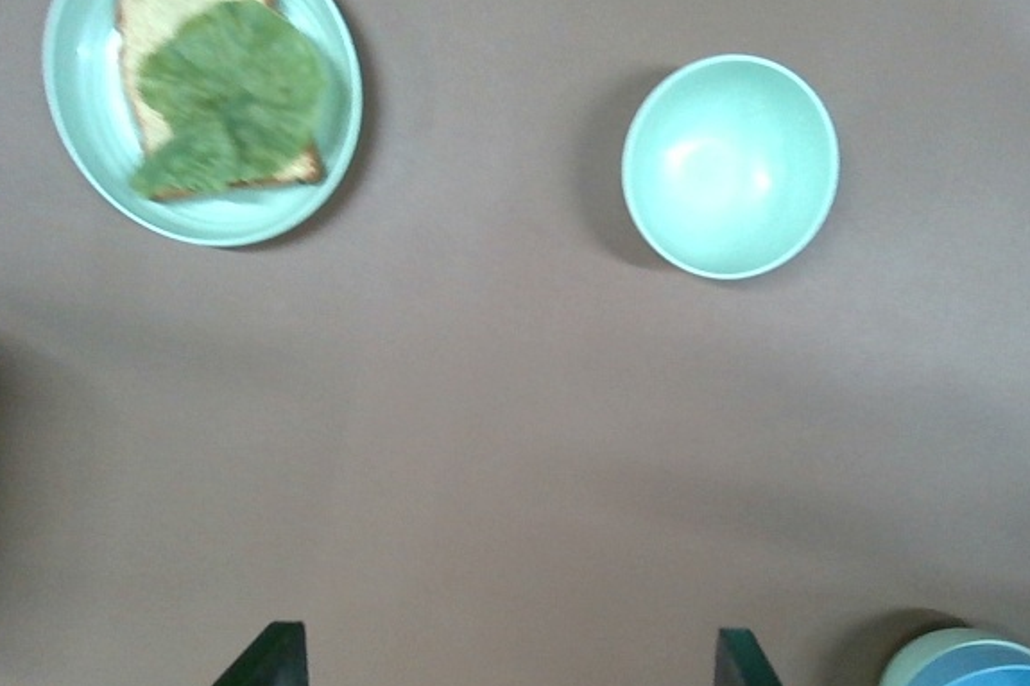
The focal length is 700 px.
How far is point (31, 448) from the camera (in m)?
0.52
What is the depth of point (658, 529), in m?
0.54
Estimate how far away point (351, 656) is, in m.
0.56
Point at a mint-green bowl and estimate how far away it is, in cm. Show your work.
Location: (731, 158)
Edges: (730, 56), (730, 278)
Span in the image = 278 - 56 = 222 px
Physical span ~ 13.7 cm
Depth = focal length * physical span / span in the image = 700 * 13.7 / 222 = 43.2 cm
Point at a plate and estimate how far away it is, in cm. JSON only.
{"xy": [81, 38], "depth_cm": 44.4}
